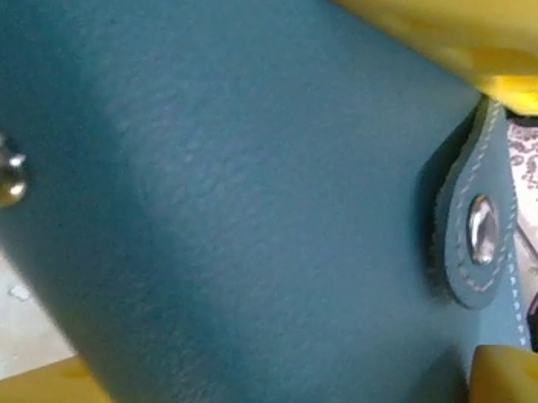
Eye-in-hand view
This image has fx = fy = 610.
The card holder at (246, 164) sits 52 mm from the gripper's fingertips.
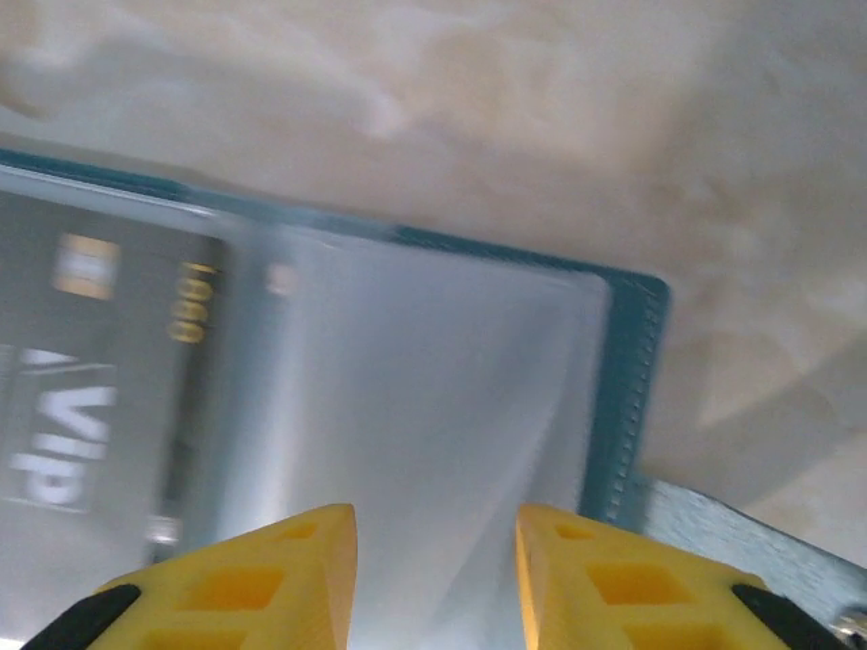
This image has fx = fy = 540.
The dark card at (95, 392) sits 70 mm from the gripper's fingertips.
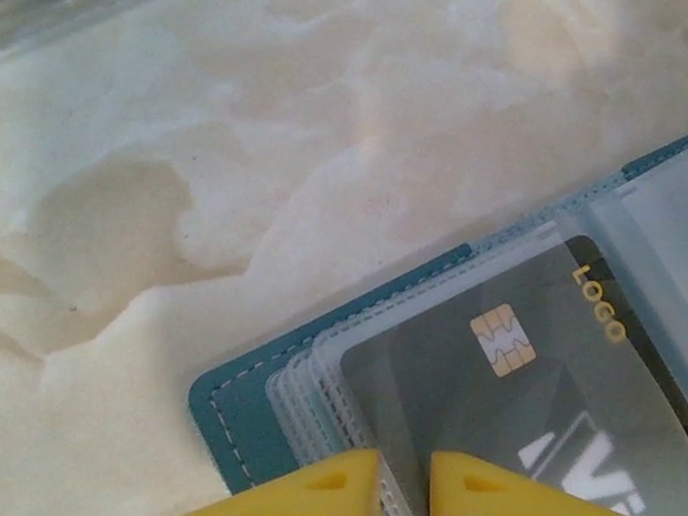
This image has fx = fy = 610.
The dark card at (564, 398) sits 32 mm from the gripper's fingertips.
